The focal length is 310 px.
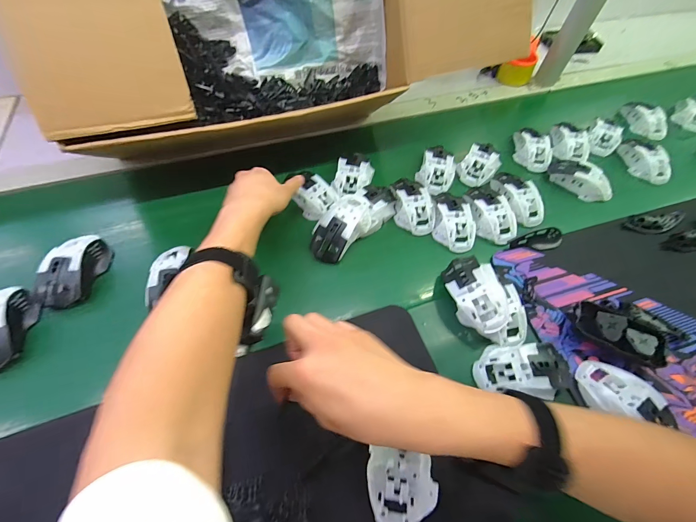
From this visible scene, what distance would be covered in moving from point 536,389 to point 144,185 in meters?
0.733

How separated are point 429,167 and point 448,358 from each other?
1.095 feet

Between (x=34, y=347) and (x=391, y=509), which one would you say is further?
(x=34, y=347)

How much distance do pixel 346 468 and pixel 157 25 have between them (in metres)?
0.609

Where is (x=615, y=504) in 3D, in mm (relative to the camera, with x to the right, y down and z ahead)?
(203, 185, 237)

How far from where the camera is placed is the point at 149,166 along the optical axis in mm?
594

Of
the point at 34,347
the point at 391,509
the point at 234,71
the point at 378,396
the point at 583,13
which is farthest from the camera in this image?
the point at 583,13

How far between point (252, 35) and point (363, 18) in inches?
7.69

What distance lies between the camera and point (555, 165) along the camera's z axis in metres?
0.599

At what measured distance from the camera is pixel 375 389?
24.0 cm

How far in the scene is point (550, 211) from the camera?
60.4cm

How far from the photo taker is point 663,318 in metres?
0.447

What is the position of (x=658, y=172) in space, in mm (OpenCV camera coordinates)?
(600, -172, 604)

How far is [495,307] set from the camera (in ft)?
1.310

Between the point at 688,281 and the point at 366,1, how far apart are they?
78.1cm

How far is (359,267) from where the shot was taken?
478 mm

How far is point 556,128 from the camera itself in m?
0.650

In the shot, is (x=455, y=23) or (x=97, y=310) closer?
(x=97, y=310)

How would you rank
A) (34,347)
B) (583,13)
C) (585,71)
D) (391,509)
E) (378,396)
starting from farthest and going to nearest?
(585,71)
(583,13)
(34,347)
(391,509)
(378,396)

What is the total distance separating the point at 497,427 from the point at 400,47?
0.529 metres

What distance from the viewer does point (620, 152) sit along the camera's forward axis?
0.654 metres

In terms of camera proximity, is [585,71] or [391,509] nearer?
[391,509]

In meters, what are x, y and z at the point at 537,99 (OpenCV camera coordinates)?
(0.479, -0.408, 0.788)
